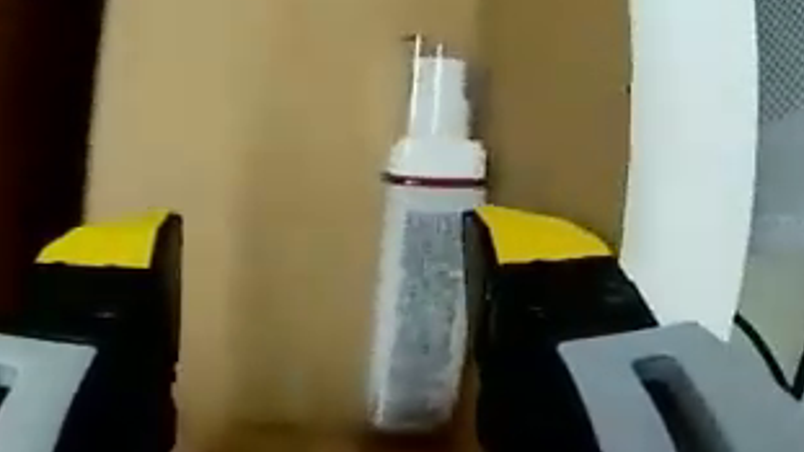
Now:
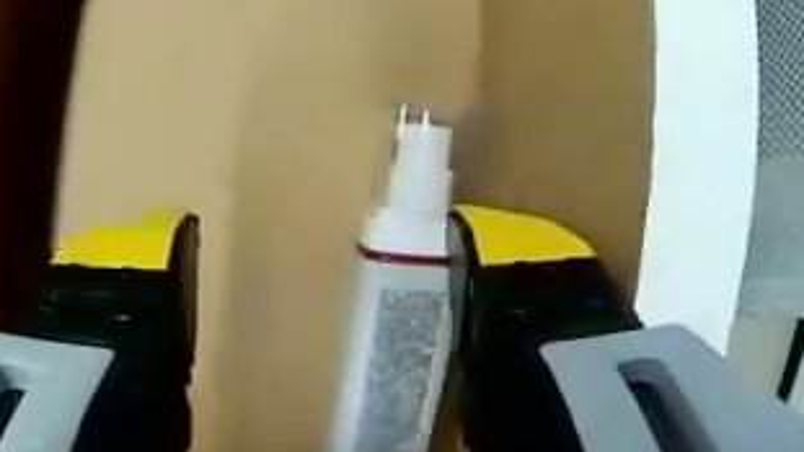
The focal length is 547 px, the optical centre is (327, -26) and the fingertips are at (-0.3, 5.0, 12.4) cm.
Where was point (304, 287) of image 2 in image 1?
[327, 228]
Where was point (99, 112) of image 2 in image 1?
[129, 74]
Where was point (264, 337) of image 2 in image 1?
[289, 279]
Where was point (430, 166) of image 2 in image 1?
[447, 95]
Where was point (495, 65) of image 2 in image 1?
[492, 18]
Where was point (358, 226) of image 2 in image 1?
[381, 157]
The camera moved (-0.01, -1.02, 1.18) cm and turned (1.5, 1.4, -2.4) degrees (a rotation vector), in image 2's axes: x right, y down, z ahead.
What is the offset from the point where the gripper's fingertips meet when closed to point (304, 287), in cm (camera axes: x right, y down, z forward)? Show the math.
Same point in image 1: (327, 228)
Lens distortion: too large to triangulate
Depth by eye ~ 14.4 cm
Right of the camera ~ -0.7 cm
Down from the camera ~ 9.4 cm
Offset = (right, down, depth) - fingertips = (-0.7, 9.4, 14.4) - (-0.3, 5.0, 12.4) = (-0.4, 4.4, 2.0) cm
Between the fingers? no
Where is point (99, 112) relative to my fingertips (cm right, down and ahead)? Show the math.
Same point in image 1: (129, 74)
Lens distortion: too large to triangulate
Depth by eye ~ 15.1 cm
Right of the camera ~ -6.9 cm
Down from the camera ~ 4.2 cm
Offset = (right, down, depth) - fingertips = (-6.9, 4.2, 15.1) - (-0.3, 5.0, 12.4) = (-6.6, -0.8, 2.7) cm
Between the fingers? no
